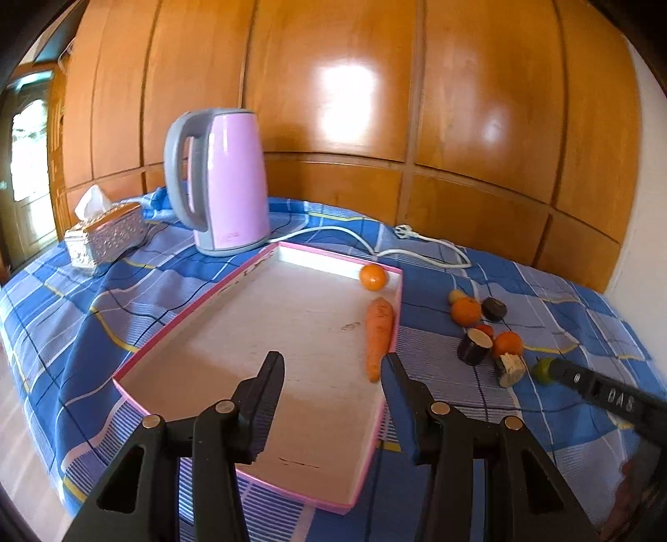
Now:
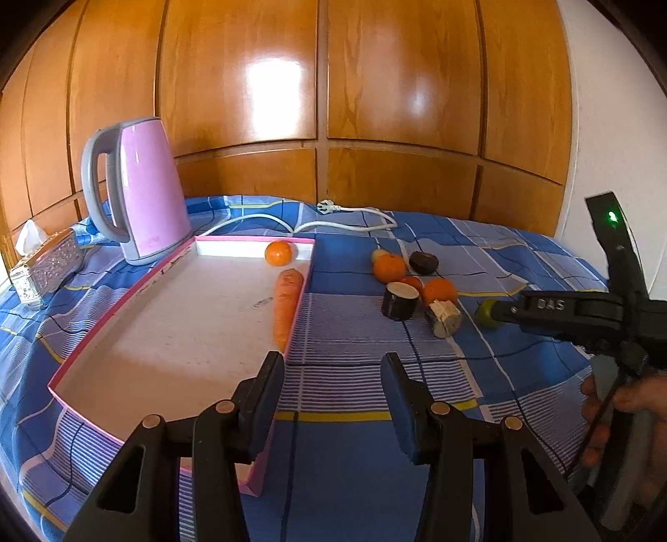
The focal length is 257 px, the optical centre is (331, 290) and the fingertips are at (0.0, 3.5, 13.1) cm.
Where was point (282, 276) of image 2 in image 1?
[375, 305]
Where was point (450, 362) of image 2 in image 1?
[509, 411]
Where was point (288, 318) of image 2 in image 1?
[383, 351]
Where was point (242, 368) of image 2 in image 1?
[332, 392]
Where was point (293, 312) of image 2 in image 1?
[388, 346]
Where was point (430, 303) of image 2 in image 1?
[501, 354]
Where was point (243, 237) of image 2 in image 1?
[331, 253]
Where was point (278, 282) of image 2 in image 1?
[372, 311]
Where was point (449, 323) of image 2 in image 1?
[513, 375]
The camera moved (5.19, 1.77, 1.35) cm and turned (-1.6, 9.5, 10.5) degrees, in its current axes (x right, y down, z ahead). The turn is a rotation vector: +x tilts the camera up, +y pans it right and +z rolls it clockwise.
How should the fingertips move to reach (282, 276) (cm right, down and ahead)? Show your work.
Match in image 1: (375, 305)
Lens distortion: small
Without the rotation = (375, 305) rotated by (1.6, -9.5, -10.5) degrees = (333, 293)
Parallax in x = 333 - 282 = 51 px
Pixels from centre = 333 - 331 = 2 px
Depth = (focal length * move right - pixels from centre * move ahead) / parallax = (257 * 5.19 - 2 * 1.35) / 51 = (1333.83 - 2.7) / 51 = 1331.13 / 51 = 26.1 cm
Right of the camera = (x - centre x) * depth / focal length = (282 - 331) * 26.1 / 257 = -5.0 cm
Down from the camera = (y - centre y) * depth / focal length = (276 - 290) * 26.1 / 257 = -1.4 cm
Offset = (right, down, depth) - fingertips = (-5.0, -1.4, 26.1) - (0.0, 3.5, 13.1) = (-5.0, -4.9, 13.0) cm
Would closing now pinch that exact spot? no
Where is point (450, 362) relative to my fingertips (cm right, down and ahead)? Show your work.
Match in image 1: (509, 411)
Lens distortion: too large to triangulate
Estimated depth ~ 19.5 cm
Right of the camera ~ 10.2 cm
Down from the camera ~ 6.1 cm
Offset = (right, down, depth) - fingertips = (10.2, 6.1, 19.5) - (0.0, 3.5, 13.1) = (10.2, 2.6, 6.4) cm
Would closing now pinch that exact spot? no
